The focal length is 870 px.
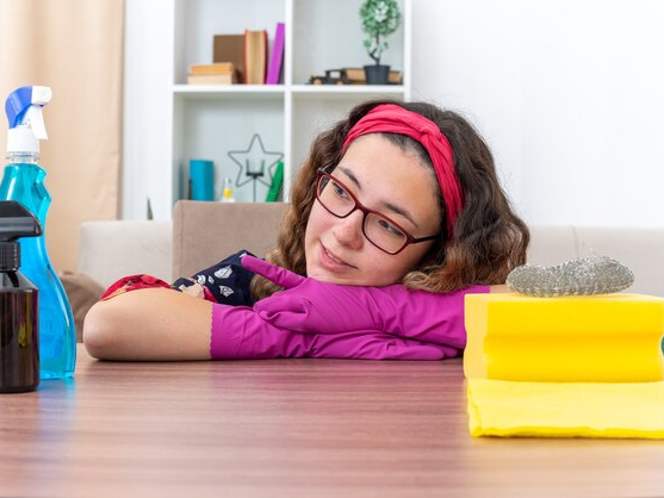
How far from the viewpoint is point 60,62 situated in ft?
12.1

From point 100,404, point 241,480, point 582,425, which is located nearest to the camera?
point 241,480

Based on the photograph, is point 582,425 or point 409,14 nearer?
point 582,425

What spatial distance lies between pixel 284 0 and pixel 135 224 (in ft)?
5.64

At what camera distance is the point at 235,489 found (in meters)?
0.47

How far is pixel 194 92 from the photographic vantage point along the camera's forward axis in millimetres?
3569

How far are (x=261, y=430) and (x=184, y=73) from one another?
10.8 feet

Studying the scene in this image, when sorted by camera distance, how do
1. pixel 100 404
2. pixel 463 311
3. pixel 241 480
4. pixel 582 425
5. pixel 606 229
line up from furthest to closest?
pixel 606 229
pixel 463 311
pixel 100 404
pixel 582 425
pixel 241 480

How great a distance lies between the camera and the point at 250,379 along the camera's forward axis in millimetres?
886

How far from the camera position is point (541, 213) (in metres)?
3.70

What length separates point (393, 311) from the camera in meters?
1.15

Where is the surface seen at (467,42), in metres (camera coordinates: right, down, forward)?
(0.58, -0.88, 3.71)

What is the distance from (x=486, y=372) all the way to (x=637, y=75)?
300 centimetres

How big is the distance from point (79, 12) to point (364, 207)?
9.39 ft

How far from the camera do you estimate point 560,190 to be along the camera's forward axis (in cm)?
366

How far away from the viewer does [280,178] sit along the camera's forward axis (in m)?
3.63

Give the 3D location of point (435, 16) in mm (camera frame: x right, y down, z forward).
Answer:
(442, -993, 3696)

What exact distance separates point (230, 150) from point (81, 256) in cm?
141

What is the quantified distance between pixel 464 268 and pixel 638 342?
17.5 inches

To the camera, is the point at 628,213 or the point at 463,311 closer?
the point at 463,311

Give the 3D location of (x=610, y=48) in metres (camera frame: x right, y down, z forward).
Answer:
(1.15, -0.82, 3.57)

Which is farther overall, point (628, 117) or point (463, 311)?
point (628, 117)

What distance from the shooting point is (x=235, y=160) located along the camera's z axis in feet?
12.4
